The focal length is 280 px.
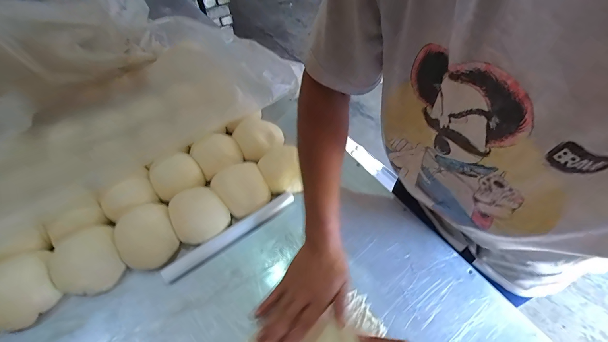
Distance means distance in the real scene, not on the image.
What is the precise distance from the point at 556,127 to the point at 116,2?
2.771 feet

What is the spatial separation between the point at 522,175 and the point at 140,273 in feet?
1.720

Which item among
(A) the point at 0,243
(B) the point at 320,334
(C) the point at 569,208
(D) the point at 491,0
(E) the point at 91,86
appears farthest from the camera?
(E) the point at 91,86

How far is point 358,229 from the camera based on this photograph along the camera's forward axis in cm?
50.4

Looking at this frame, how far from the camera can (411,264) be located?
0.463 meters

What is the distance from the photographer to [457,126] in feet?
0.818

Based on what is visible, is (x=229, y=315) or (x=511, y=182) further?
(x=229, y=315)

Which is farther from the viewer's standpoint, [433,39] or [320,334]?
[320,334]

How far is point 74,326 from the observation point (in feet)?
1.339

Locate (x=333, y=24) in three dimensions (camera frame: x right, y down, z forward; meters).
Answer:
(0.031, -0.156, 0.295)

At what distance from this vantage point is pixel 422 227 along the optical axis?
0.507 metres

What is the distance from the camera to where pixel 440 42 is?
0.243m

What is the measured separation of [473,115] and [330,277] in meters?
0.285

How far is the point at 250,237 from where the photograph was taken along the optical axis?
0.496 m

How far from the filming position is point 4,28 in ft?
1.856

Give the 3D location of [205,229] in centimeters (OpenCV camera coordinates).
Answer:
(-17.3, 10.3, 48.7)

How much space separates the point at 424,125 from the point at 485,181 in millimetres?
88

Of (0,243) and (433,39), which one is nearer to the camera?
(433,39)

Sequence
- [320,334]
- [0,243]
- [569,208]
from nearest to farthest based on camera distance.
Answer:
[569,208], [320,334], [0,243]

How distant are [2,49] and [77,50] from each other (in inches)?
5.76

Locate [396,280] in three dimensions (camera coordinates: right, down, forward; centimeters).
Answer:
(14.9, 17.6, 44.8)

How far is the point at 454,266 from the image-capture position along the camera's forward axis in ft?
1.508

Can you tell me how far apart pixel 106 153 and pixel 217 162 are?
0.251m
